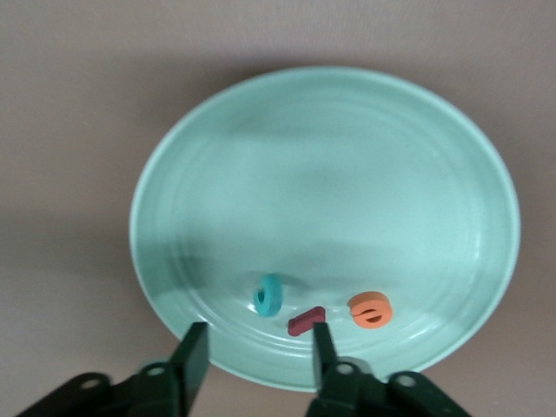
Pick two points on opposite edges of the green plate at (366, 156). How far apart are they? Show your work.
Actual span ~ 19.1 cm
Edge pixels: (133, 260), (515, 192)
Span in pixels = sqrt((515 - 133)**2 + (260 - 192)**2) = 388 px
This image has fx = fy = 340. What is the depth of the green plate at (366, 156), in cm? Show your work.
Depth = focal length * actual span / span in pixels = 340 * 19.1 / 388 = 16.7 cm
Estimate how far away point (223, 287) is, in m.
0.212
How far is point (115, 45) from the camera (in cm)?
15.9
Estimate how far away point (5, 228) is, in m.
0.211
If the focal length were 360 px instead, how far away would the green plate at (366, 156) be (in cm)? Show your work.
Depth = focal length * actual span / span in pixels = 360 * 19.1 / 388 = 17.7 cm
